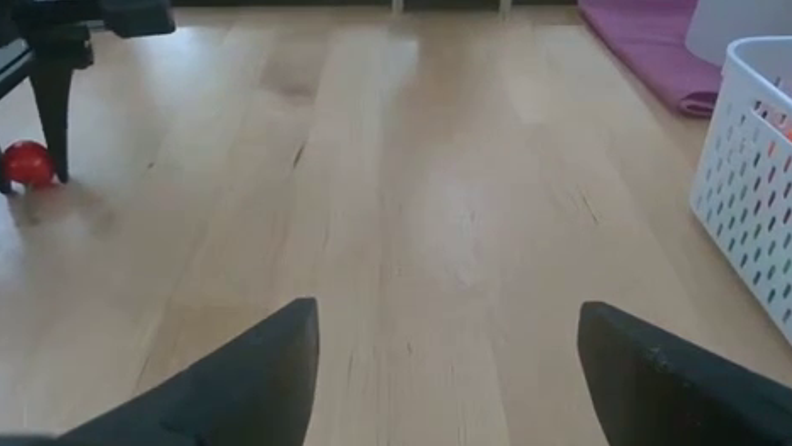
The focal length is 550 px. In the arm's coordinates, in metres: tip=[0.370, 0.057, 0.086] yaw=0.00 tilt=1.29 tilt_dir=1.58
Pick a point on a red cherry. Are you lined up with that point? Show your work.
Red cherry: pixel (26, 160)
Where the gripper would land if lowered straight down: below the image
Gap right in the image: about -0.221 m
Gap up in the image: about 0.192 m
Image right, in the arm's axes = (cos(yaw), sin(yaw)) = (cos(0.00), sin(0.00)) = (1.000, 0.000)
Image up, in the arm's axes = (-sin(yaw), cos(yaw)) = (0.000, 1.000)
Move = gap right * image right + gap up * image up = -0.221 * (1.000, 0.000) + 0.192 * (0.000, 1.000) = (-0.221, 0.192) m
Goal = tip + move = (0.370, 0.057) + (-0.221, 0.192) = (0.149, 0.249) m
Distance to move = sqrt((-0.221)^2 + 0.192^2) = 0.293 m
Lined up (within 0.02 m)? 0.293 >= 0.02, so no
